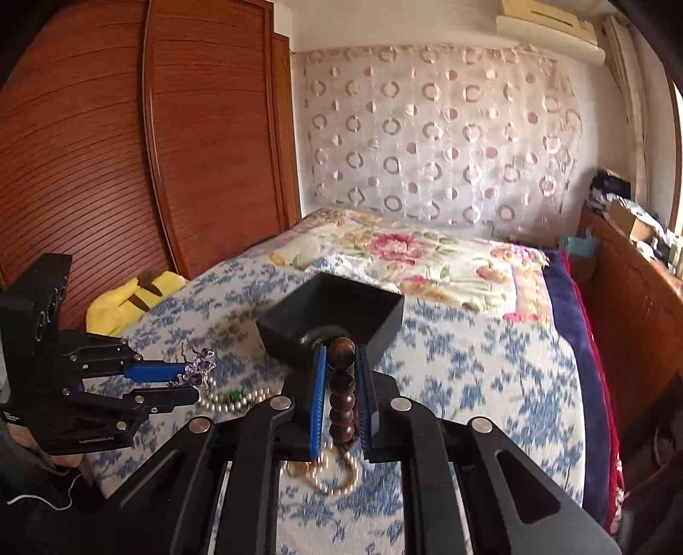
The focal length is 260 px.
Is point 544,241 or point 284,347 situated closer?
point 284,347

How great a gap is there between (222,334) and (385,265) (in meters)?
0.82

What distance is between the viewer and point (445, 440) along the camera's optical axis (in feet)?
0.22

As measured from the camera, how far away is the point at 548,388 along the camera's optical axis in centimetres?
22.7

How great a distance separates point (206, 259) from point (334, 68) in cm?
188.0

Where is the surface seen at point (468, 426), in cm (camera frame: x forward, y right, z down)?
(6.6, 4.0, 4.3)

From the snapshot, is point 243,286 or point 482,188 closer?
point 243,286

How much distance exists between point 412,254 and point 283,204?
2.603ft

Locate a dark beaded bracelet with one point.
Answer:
[342, 393]

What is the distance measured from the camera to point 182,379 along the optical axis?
0.591 feet

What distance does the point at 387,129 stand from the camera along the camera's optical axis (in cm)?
177.2

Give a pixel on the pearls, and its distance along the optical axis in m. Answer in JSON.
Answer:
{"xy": [239, 401], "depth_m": 0.247}

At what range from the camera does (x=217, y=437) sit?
6.6cm

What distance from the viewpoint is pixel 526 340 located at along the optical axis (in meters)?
0.30

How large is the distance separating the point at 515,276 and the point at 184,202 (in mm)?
1396

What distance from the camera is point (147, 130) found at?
60.7 centimetres

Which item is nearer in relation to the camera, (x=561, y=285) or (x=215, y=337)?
(x=215, y=337)

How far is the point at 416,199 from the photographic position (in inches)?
78.09

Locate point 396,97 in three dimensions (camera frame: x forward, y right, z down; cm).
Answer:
(159.1, 43.3, -146.3)
